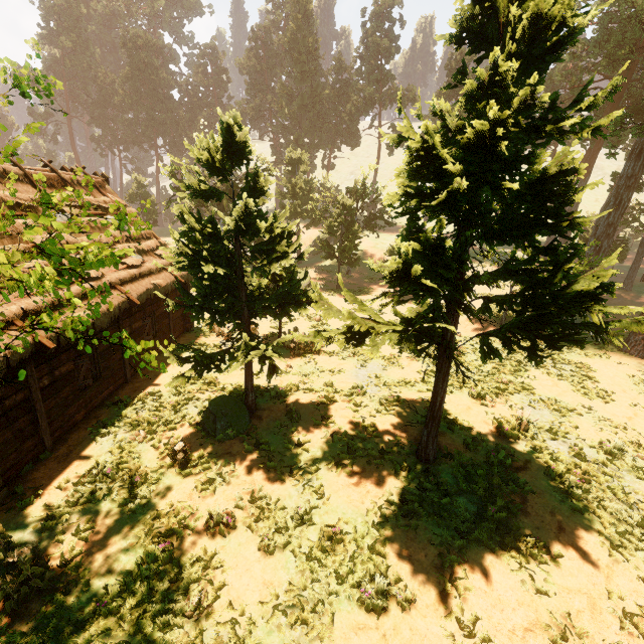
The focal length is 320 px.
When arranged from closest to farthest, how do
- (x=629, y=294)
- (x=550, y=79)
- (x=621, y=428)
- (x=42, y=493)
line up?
(x=42, y=493), (x=621, y=428), (x=629, y=294), (x=550, y=79)

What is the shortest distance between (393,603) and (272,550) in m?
2.64

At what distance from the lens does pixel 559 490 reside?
858cm

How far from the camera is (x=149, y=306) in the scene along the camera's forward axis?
47.1ft

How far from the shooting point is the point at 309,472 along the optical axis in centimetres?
905

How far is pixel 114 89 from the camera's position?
5572 centimetres

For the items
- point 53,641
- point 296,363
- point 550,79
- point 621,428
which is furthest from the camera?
point 550,79

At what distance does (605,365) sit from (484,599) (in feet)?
49.7

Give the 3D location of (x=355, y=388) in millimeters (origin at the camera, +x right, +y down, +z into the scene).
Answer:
(1336, 2651, 12758)

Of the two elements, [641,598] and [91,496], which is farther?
[91,496]

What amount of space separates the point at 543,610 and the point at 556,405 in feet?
27.1

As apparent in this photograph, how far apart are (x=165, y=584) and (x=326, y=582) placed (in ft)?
10.5

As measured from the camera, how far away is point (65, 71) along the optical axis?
5188 cm

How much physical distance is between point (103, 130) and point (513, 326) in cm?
7267

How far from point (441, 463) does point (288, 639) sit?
17.9 feet

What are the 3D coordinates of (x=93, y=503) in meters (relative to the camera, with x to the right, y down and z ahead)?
(-5.68, 4.51, 8.00)

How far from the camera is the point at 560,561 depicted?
7008 millimetres

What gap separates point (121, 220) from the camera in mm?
5602

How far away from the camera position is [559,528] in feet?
25.0

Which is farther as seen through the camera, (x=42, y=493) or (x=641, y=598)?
(x=42, y=493)

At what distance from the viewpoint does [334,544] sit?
710 centimetres

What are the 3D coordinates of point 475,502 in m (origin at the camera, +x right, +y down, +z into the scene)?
(3.90, 4.59, 8.18)

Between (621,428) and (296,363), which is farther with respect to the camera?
(296,363)
